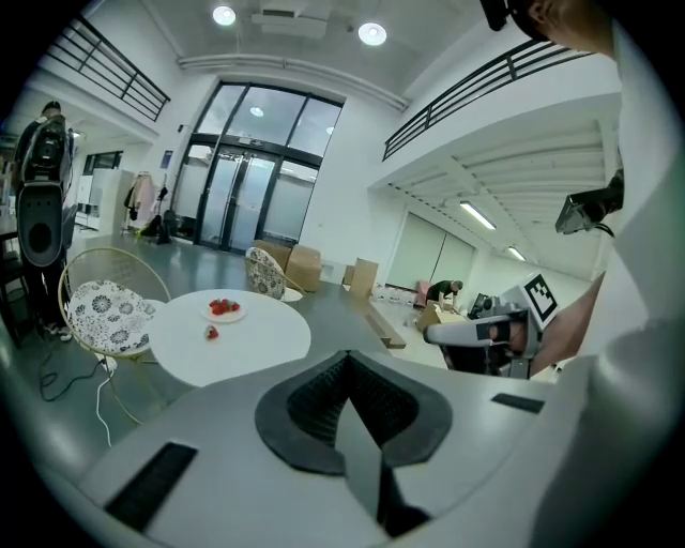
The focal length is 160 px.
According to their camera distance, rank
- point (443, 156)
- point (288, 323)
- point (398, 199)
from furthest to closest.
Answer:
1. point (398, 199)
2. point (443, 156)
3. point (288, 323)

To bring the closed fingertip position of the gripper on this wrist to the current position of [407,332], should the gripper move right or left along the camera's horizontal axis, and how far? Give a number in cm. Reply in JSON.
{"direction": "right", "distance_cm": 118.7}

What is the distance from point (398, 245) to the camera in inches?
167.16

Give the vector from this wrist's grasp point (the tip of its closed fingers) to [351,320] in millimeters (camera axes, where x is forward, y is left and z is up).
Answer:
(2174, -75, -630)

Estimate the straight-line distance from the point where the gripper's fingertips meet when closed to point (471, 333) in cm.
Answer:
14.9

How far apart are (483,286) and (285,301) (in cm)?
768.1

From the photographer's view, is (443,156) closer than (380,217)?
Yes

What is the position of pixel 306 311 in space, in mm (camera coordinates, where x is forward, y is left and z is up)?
(2079, 519, -513)

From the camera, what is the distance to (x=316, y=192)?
335.7 cm

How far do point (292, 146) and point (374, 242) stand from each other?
307.2 cm

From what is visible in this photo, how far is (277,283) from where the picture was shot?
3.232 ft

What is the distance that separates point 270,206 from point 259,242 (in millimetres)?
1045

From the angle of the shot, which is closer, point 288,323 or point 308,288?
point 288,323

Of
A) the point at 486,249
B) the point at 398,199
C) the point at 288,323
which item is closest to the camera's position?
the point at 288,323

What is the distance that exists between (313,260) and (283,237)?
1.373m

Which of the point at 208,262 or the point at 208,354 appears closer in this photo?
the point at 208,354

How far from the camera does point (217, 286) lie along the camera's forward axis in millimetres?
2035

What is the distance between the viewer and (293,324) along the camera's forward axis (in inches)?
21.55

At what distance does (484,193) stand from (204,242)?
5.951 metres

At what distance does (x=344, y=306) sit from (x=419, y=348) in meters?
1.475

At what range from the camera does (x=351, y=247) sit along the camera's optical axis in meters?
3.852

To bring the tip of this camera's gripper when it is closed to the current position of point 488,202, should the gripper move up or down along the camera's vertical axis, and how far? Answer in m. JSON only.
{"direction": "up", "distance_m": 1.352}

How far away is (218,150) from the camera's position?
2.718m

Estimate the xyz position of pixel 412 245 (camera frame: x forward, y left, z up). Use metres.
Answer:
(4.364, -1.891, 0.790)

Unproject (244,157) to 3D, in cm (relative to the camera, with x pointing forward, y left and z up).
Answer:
(295.9, 238.0, 272.2)

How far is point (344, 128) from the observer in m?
3.069

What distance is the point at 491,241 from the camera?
4.703 meters
